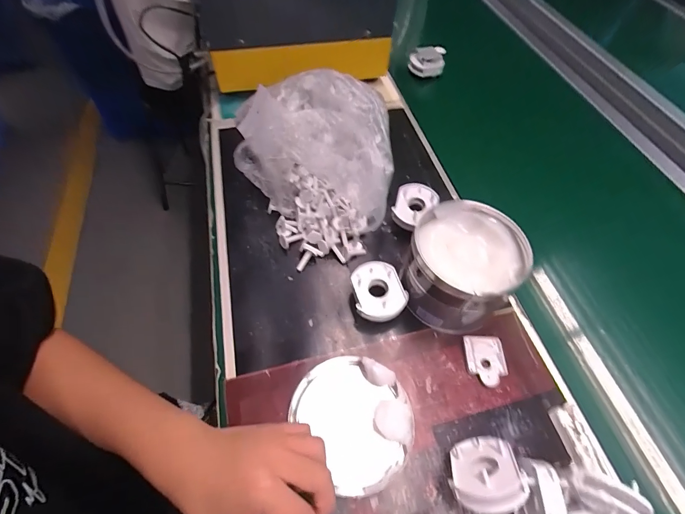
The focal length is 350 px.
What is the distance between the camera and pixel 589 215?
3.127 feet

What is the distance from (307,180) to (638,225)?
2.768ft

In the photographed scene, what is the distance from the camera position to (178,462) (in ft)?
0.946

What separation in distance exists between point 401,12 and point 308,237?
1.580 feet

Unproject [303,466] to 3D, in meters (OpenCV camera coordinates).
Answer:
(-0.032, 0.169, 0.282)

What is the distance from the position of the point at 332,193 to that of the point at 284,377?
265 mm

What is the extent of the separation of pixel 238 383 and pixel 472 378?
0.268 meters

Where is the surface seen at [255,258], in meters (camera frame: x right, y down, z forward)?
(-0.125, 0.002, 0.500)

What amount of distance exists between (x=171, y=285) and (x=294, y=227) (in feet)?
6.360

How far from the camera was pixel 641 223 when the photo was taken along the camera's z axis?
0.845 meters

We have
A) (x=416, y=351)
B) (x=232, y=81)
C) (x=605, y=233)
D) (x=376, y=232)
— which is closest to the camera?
(x=416, y=351)

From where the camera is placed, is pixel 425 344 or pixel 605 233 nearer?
pixel 425 344

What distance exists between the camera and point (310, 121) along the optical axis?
48.2cm

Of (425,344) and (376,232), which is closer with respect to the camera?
(425,344)

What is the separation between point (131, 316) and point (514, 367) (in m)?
2.438

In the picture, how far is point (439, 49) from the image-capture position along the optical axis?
0.738 meters

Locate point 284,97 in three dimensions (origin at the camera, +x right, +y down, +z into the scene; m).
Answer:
(-0.088, -0.242, 0.530)

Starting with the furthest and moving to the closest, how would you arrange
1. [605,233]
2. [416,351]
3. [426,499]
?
[605,233], [416,351], [426,499]

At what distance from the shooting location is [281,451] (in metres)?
0.287

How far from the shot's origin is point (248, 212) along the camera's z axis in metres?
0.546

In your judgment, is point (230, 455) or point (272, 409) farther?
point (272, 409)

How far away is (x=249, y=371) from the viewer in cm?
40.3

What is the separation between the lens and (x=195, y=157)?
166.0 cm
